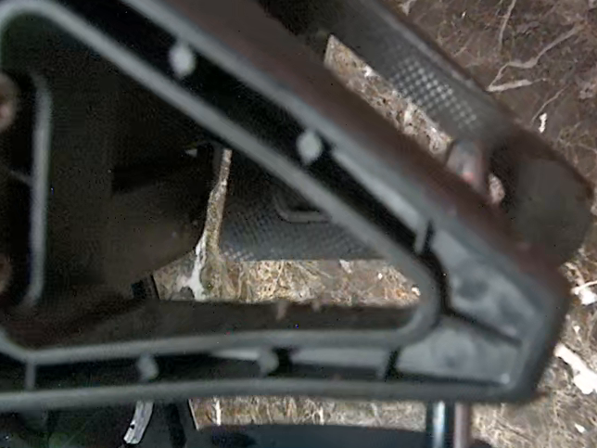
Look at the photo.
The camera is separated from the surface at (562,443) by 25 centimetres.
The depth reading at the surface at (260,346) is 8 centimetres.
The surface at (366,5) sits 12 centimetres from the camera.
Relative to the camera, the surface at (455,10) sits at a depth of 35 centimetres.
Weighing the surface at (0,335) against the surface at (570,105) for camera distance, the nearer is the surface at (0,335).
